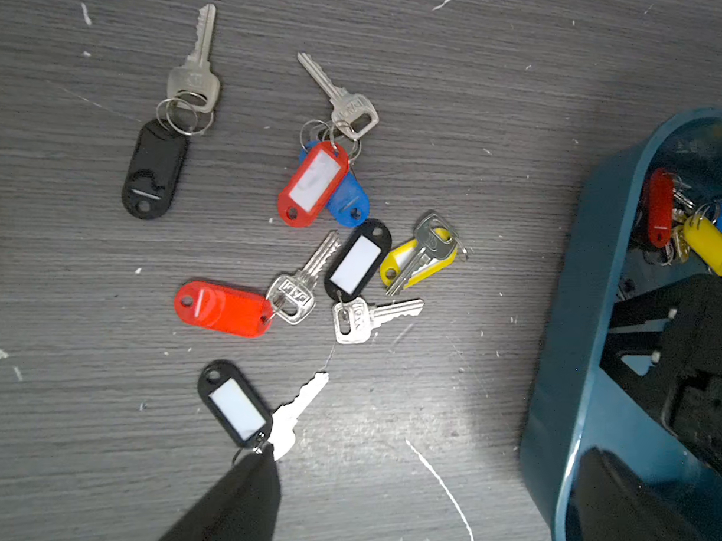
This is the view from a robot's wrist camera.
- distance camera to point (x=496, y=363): 240mm
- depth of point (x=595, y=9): 230mm
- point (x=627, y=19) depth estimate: 232mm
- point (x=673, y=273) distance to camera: 240mm
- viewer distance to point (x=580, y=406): 175mm
